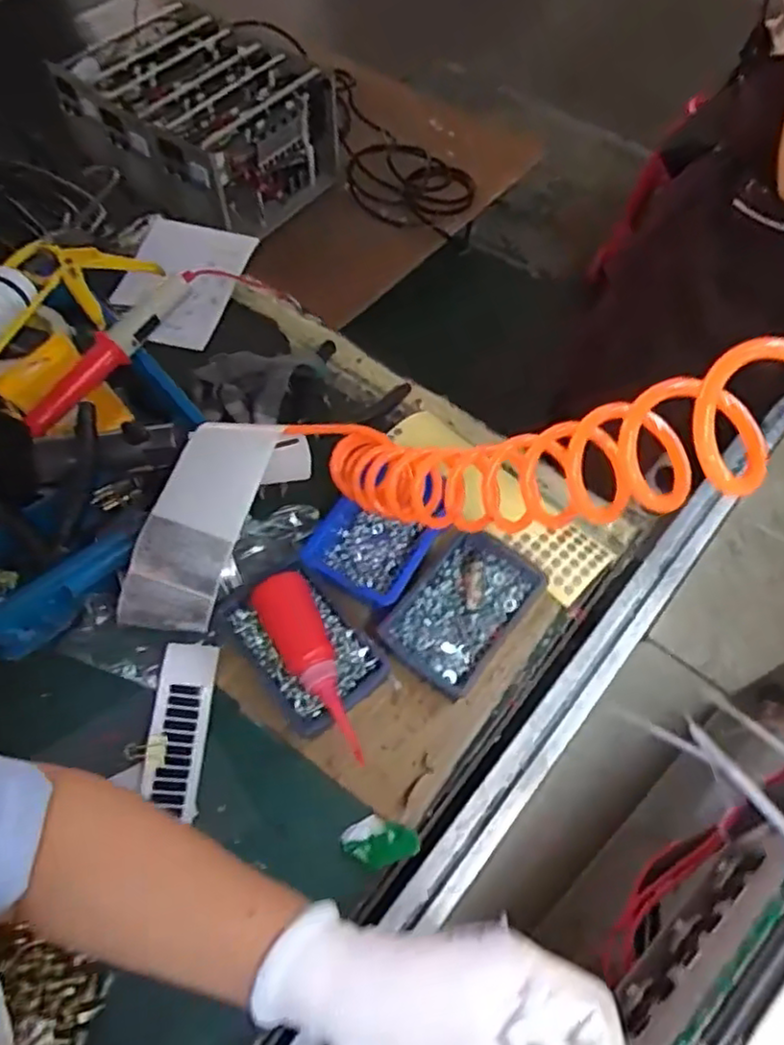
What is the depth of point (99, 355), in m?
0.68
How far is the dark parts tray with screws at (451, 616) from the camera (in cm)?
62.1
